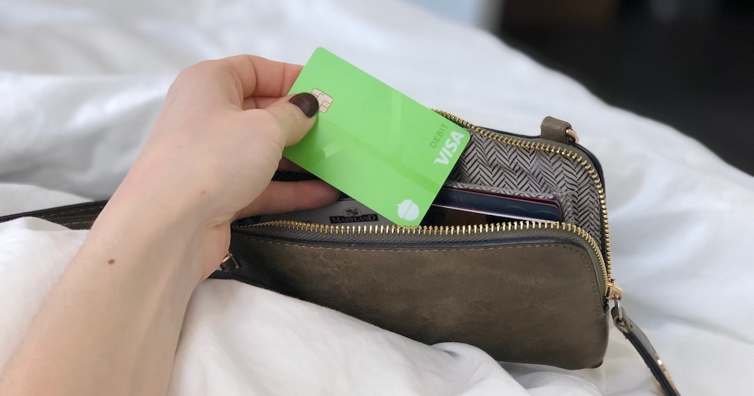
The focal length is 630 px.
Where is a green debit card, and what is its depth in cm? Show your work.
Pixel: (374, 140)
Edge pixels: (299, 77), (437, 193)
Size in pixels = sqrt((437 - 299)**2 + (193 - 77)**2) = 180 px
True size ~ 8.8 cm
Distance = focal length * true size / size in pixels = 630 * 8.8 / 180 = 30.8 cm
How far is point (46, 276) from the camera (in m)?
0.27
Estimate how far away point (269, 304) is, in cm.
28.3
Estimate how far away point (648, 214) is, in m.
0.38
